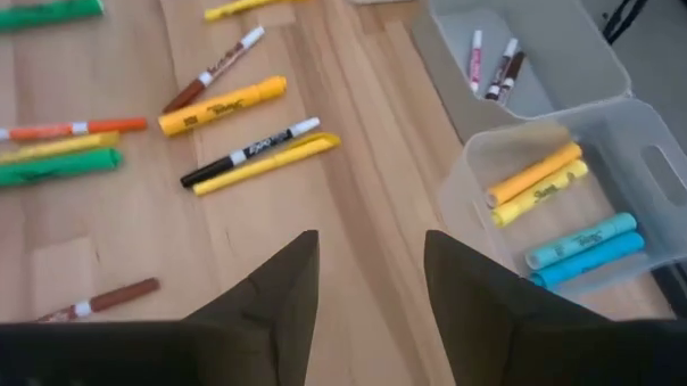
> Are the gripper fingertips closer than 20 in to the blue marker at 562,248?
yep
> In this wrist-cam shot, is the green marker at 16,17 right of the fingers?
nope
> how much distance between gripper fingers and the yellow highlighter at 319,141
9.6 in
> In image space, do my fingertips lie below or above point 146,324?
above
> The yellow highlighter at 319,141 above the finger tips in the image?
yep
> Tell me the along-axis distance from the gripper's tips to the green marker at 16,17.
11.1 in
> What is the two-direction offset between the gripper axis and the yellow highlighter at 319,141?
1.2 in left / 1.1 in down
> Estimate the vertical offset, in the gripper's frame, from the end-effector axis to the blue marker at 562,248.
4.4 in down
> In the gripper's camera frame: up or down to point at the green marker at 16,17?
up
